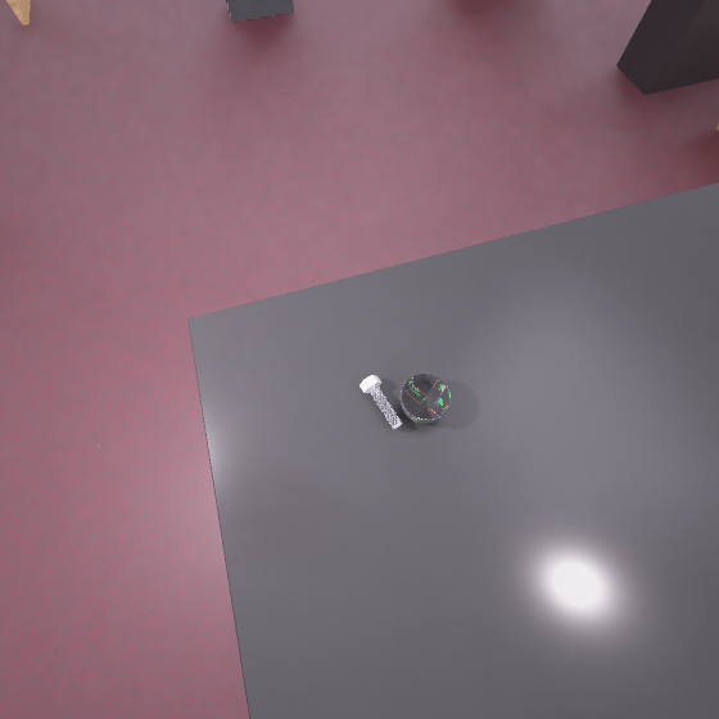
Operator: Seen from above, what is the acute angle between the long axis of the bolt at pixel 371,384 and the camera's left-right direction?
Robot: approximately 59°
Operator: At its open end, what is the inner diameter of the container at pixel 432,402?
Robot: approximately 0.064 m
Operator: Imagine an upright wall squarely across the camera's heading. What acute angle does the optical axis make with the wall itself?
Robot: approximately 25°
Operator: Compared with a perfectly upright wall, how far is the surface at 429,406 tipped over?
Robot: approximately 90°
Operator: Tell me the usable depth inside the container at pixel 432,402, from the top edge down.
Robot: approximately 0.029 m
